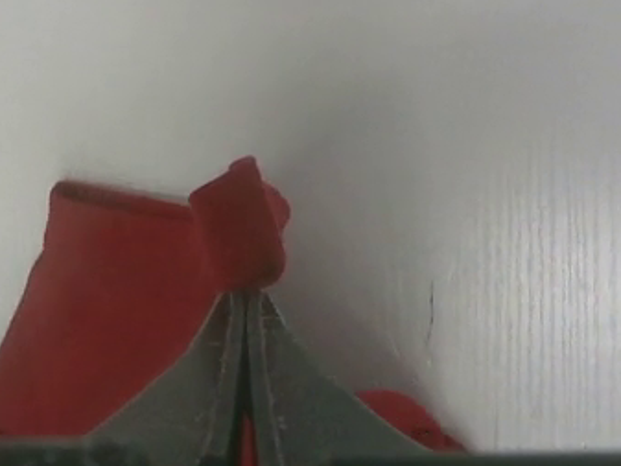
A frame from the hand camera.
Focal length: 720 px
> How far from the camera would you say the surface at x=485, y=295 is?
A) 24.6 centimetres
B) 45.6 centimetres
A)
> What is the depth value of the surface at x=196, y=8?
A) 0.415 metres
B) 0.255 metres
B)
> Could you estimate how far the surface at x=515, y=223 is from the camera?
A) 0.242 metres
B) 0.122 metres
A)
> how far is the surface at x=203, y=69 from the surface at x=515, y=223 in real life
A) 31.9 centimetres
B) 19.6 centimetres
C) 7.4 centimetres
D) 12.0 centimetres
D)
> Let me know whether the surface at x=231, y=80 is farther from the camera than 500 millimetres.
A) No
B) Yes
A)
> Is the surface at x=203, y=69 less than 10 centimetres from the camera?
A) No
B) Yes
A)
